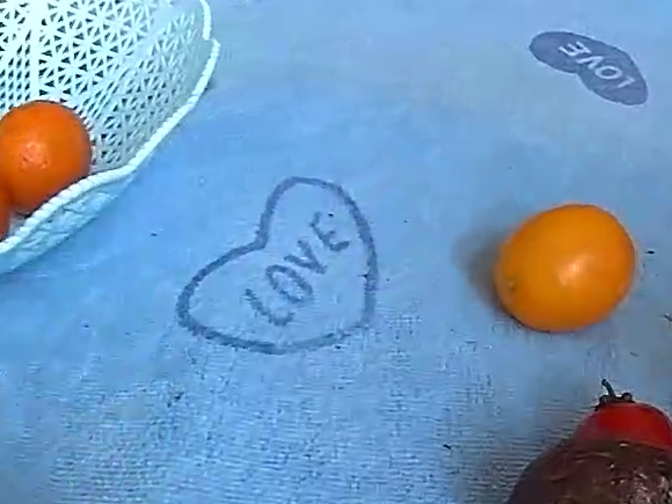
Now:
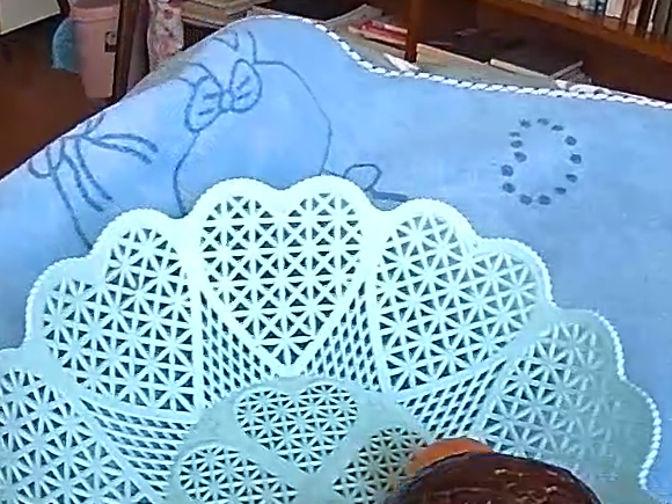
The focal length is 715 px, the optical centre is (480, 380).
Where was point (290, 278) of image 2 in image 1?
out of view
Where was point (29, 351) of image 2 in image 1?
out of view
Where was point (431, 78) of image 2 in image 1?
out of view
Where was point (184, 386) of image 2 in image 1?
out of view
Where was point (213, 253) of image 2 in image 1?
out of view
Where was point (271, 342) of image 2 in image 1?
out of view
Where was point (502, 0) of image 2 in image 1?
out of view
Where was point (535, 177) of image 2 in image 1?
out of view
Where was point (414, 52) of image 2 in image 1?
out of view
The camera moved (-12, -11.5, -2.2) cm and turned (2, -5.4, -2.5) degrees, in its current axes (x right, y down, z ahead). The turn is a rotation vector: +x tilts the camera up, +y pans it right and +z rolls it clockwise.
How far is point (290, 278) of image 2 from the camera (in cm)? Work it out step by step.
In image 1: out of view, so can't triangulate
Estimated depth ≈ 27.7 cm
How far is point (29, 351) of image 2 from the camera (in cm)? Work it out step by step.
In image 1: out of view, so can't triangulate
Estimated depth ≈ 19.6 cm
